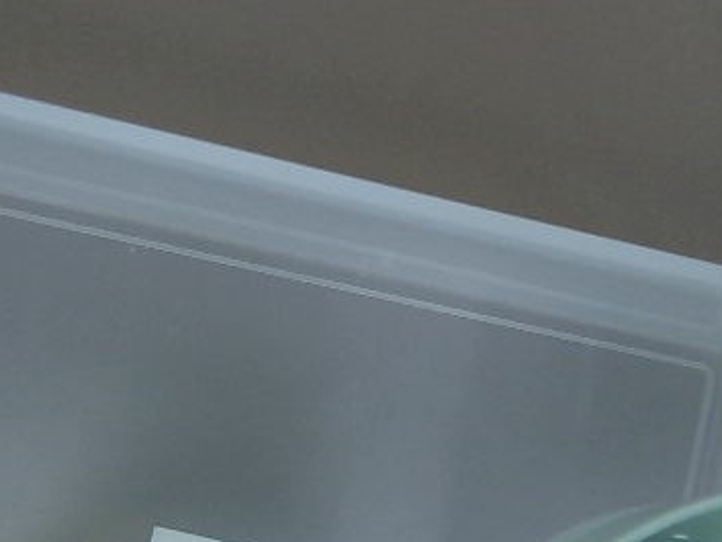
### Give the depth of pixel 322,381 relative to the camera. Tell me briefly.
11.6 inches or so.

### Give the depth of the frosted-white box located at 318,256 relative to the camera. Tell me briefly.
11.6 inches or so.

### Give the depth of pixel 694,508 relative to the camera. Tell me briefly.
7.0 inches or so.

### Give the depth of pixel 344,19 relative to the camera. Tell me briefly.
11.9 inches or so.

